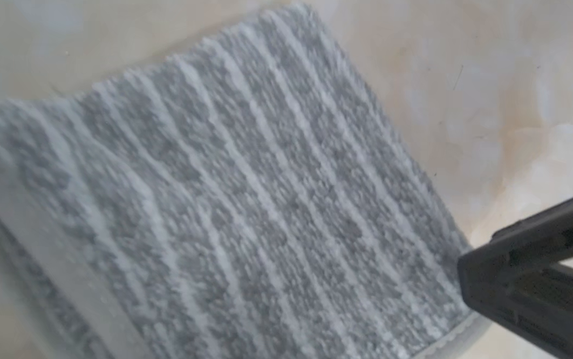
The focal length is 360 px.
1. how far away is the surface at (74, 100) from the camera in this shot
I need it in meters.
~0.128 m.
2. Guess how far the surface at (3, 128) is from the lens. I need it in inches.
~4.6 in.
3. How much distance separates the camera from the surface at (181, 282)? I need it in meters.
~0.115 m.
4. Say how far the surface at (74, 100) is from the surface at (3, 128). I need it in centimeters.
~2.1 cm.
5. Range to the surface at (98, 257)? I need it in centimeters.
~11.2 cm.
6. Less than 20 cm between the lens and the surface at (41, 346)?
Yes.
